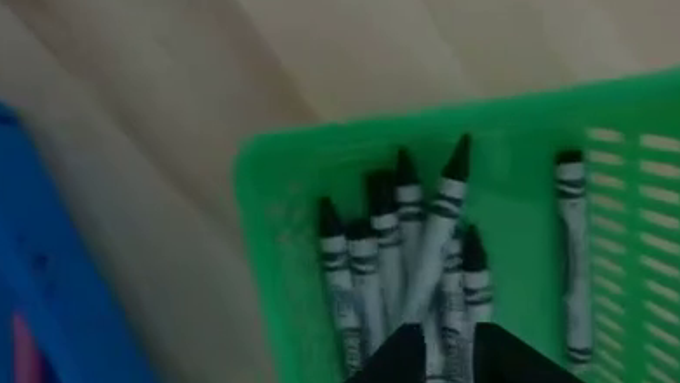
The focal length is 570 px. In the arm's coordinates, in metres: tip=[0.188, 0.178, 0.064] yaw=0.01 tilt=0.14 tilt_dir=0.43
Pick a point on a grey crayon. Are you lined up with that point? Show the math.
Grey crayon: pixel (333, 237)
Going straight down, the gripper lands at: (408, 239)
Error right in the image: about -0.022 m
Error up in the image: about 0.001 m
Image right, in the arm's axes = (cos(yaw), sin(yaw)) = (cos(0.01), sin(0.01)) = (1.000, 0.010)
Image up, in the arm's axes = (-sin(yaw), cos(yaw)) = (-0.010, 1.000)
Move = error right * image right + error up * image up = -0.022 * (1.000, 0.010) + 0.001 * (-0.010, 1.000) = (-0.022, 0.001) m
New position = tip + move = (0.188, 0.178) + (-0.022, 0.001) = (0.166, 0.179) m
Length of the move = sqrt((-0.022)^2 + 0.001^2) = 0.022 m
Lined up (within 0.02 m)? 0.022 >= 0.02, so no
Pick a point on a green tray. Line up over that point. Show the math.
Green tray: pixel (658, 376)
Going straight down, the gripper lands at: (408, 239)
Error right in the image: about 0.071 m
Error up in the image: about -0.037 m
Image right, in the arm's axes = (cos(yaw), sin(yaw)) = (cos(0.01), sin(0.01)) = (1.000, 0.010)
Image up, in the arm's axes = (-sin(yaw), cos(yaw)) = (-0.010, 1.000)
Move = error right * image right + error up * image up = 0.071 * (1.000, 0.010) + (-0.037) * (-0.010, 1.000) = (0.071, -0.036) m
New position = tip + move = (0.188, 0.178) + (0.071, -0.036) = (0.259, 0.142) m
Length of the move = sqrt(0.071^2 + (-0.036)^2) = 0.080 m
Lined up to begin with (within 0.02 m)? 0.080 >= 0.02, so no
